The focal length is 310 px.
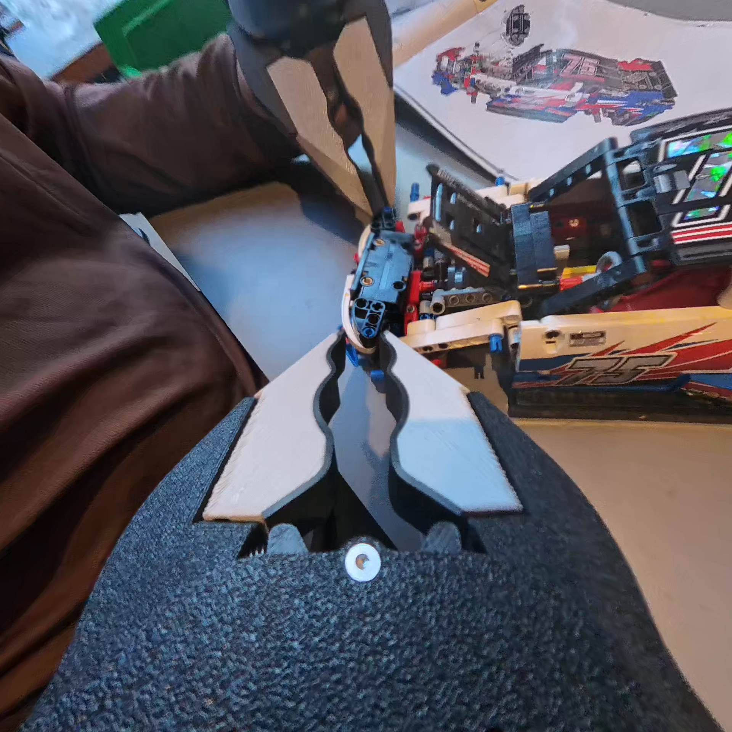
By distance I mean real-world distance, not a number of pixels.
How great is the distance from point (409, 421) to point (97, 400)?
7.12 inches

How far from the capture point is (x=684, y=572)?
121 mm

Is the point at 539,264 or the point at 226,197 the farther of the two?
the point at 226,197

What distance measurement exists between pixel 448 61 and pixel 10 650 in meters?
0.50

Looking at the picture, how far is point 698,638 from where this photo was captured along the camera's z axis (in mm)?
113

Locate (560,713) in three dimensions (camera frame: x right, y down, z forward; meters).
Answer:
(0.024, 0.042, 0.038)

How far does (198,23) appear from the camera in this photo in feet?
1.30

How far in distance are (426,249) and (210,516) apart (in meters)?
0.17

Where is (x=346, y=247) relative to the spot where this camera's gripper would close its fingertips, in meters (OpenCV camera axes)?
(-0.016, -0.083, 0.099)

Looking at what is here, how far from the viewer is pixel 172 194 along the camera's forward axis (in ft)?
1.10

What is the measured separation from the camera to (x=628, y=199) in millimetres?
118

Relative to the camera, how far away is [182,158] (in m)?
0.31

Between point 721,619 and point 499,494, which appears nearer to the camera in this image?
point 499,494

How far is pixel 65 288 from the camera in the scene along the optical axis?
190 mm

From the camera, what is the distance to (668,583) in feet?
0.40

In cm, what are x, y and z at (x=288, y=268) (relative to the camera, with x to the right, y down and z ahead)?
(-6.6, -8.4, 26.2)

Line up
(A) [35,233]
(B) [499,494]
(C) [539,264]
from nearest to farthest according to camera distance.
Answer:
(B) [499,494], (C) [539,264], (A) [35,233]

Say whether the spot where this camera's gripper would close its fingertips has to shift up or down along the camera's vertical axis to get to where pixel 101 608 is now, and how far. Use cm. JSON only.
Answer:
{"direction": "down", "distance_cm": 5.3}

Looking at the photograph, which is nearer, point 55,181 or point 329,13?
point 329,13

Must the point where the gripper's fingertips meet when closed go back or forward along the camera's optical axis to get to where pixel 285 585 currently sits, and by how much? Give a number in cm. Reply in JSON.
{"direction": "back", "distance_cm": 10.4}

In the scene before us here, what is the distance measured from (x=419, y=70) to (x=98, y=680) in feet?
1.32

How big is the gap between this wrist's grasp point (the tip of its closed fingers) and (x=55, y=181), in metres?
0.27

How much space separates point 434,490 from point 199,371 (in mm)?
197

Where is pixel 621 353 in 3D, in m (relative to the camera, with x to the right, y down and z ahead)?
(0.102, -0.005, 0.122)

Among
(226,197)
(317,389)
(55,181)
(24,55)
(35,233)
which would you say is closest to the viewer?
(317,389)

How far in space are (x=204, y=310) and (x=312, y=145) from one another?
5.99 inches

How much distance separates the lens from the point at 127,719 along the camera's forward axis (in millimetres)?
37
